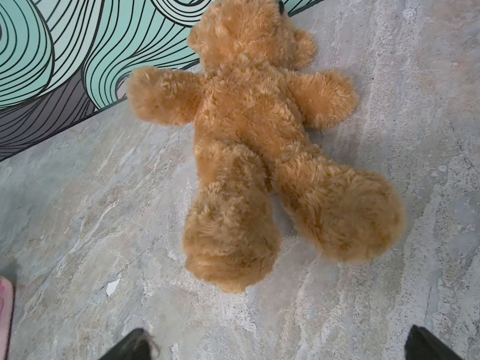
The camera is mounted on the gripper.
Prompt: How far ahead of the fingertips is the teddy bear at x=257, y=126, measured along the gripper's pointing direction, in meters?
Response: 0.160m

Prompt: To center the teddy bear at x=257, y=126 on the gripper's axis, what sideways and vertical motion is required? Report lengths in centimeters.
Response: left 1.4cm, up 3.6cm

